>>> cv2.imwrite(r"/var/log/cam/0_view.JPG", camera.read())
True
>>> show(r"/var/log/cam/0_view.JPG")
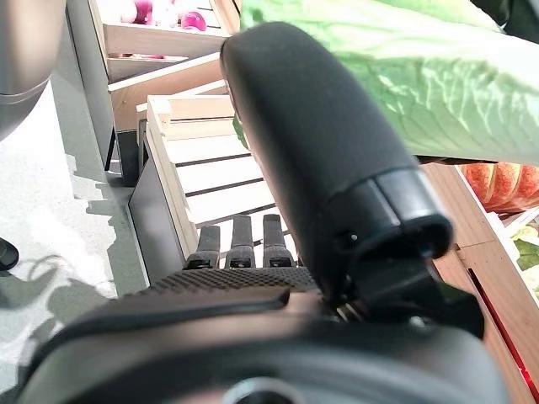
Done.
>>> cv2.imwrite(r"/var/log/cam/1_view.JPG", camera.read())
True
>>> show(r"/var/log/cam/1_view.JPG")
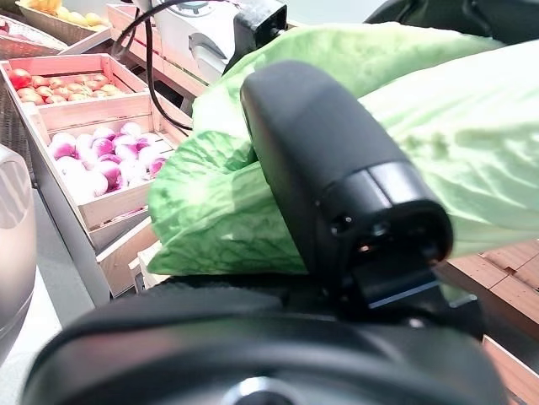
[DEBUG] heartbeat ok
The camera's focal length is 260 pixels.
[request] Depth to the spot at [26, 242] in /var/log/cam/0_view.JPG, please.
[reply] 600 millimetres
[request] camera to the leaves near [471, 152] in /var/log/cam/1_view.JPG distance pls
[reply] 83 millimetres
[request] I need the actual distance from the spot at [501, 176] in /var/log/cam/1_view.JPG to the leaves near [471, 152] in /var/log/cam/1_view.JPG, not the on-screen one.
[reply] 11 millimetres
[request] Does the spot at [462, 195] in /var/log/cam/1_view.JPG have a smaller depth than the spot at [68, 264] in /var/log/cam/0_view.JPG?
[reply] yes
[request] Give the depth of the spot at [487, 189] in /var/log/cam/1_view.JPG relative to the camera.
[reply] 81 millimetres
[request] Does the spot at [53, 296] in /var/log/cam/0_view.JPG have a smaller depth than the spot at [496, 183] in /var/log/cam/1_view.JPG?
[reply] no
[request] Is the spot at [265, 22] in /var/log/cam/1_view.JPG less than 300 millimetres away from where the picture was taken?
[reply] yes
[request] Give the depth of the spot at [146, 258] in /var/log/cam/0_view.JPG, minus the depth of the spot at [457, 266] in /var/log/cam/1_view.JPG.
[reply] 284 millimetres
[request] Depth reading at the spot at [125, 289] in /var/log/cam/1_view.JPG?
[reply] 568 millimetres
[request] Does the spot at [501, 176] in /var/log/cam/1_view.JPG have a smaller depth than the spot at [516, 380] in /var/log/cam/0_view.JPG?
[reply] yes
